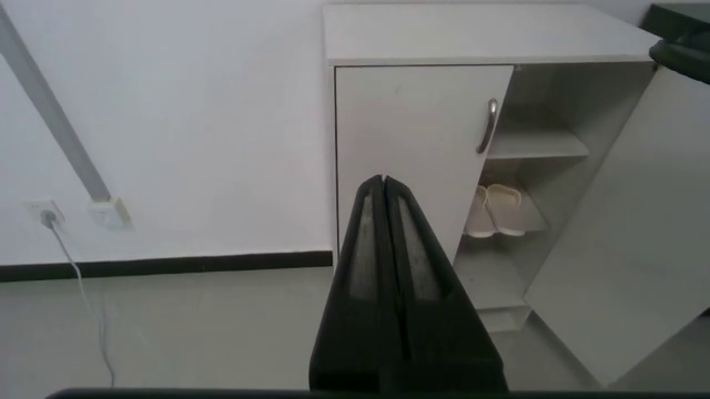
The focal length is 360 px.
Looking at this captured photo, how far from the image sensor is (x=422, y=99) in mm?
484

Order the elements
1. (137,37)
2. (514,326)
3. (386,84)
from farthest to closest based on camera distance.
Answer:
1. (514,326)
2. (137,37)
3. (386,84)

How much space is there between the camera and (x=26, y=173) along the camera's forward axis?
83.9 centimetres

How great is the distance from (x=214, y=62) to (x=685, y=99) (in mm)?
776

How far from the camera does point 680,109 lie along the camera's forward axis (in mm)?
519

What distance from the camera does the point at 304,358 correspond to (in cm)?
93.6

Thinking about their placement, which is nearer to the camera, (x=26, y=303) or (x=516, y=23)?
(x=516, y=23)

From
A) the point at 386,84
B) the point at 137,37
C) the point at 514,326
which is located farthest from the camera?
the point at 514,326

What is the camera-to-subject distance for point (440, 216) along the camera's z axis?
25.56 inches

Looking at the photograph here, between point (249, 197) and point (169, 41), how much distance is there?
1.300ft

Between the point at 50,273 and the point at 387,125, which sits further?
the point at 50,273

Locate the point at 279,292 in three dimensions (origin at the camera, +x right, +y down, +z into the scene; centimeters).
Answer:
(-22.2, 25.8, 106.6)

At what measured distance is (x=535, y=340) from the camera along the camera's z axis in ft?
3.241

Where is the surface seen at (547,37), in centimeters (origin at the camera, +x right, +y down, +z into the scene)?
(28.3, -24.5, 52.9)

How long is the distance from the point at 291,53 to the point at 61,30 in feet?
1.334

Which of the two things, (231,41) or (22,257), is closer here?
(231,41)

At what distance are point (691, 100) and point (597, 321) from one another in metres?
0.452

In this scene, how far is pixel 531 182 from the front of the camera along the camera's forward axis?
35.05 inches

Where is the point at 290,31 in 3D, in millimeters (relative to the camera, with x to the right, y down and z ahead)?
(-121, -323, 677)

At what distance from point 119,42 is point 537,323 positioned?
119.8 centimetres

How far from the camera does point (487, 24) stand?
0.564 meters

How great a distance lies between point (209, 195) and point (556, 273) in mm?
843

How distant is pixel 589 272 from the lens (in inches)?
28.62
